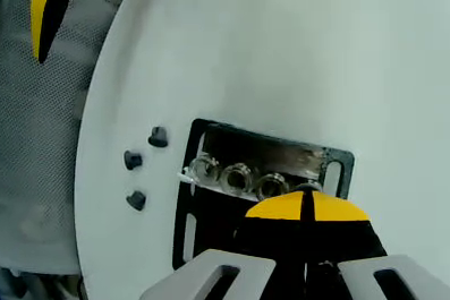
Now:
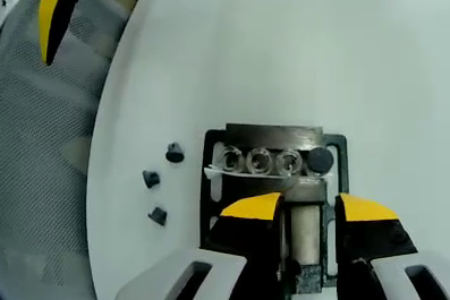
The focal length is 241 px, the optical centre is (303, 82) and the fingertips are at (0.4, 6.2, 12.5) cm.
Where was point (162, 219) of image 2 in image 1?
[140, 204]
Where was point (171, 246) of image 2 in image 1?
[148, 231]
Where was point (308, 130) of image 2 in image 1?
[304, 152]
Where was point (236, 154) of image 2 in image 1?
[212, 164]
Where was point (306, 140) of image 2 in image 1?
[299, 163]
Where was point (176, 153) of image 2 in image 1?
[159, 140]
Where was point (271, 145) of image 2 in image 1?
[255, 163]
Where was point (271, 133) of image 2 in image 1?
[258, 148]
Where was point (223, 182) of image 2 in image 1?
[196, 189]
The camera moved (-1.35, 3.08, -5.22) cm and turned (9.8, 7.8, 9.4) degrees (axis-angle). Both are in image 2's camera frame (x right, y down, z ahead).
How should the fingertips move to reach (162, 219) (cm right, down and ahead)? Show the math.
Same point in image 1: (140, 204)
Lens distortion: too large to triangulate
Depth ~ 16.9 cm
Right of the camera ~ -13.2 cm
Down from the camera ~ 12.8 cm
From the fingertips = (right, down, depth) - fingertips = (-13.2, 12.8, 16.9) - (0.4, 6.2, 12.5) = (-13.6, 6.6, 4.4) cm
Between the fingers? no
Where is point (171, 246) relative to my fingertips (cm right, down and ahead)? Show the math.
Same point in image 1: (148, 231)
Lens distortion: too large to triangulate
Depth ~ 16.6 cm
Right of the camera ~ -12.7 cm
Down from the camera ~ 15.8 cm
From the fingertips = (right, down, depth) - fingertips = (-12.7, 15.8, 16.6) - (0.4, 6.2, 12.5) = (-13.1, 9.6, 4.1) cm
Between the fingers? no
